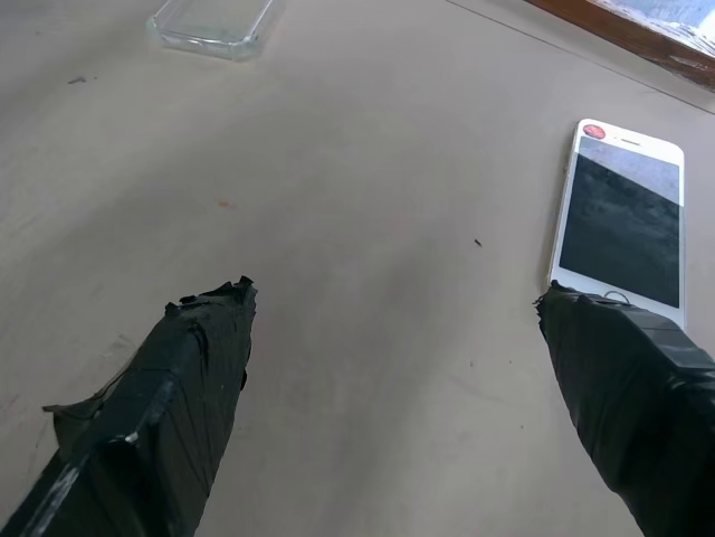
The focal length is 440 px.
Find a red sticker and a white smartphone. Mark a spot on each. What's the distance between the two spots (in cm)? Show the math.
Red sticker: pixel (594, 131), depth ≈ 23.3 cm
White smartphone: pixel (619, 245), depth ≈ 19.4 cm
Gap across the image ≈ 6.3 cm
Depth gap = 23.3 − 19.4 = 3.9 cm
Straight-line distance = √(gap across the image² + depth gap²) = √(6.3² + 3.9²) = 7.4 cm
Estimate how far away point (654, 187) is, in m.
0.214
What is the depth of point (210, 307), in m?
0.083
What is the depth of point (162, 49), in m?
0.247
